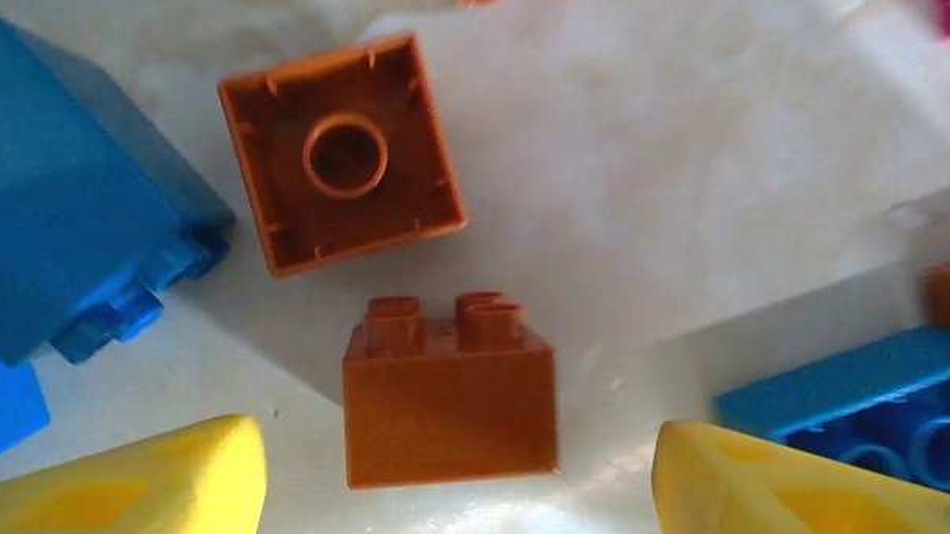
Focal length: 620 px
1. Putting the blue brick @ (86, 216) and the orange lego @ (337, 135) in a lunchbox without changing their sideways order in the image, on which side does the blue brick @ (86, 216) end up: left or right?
Left.
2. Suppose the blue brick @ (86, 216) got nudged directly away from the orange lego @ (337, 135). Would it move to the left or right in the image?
Left.
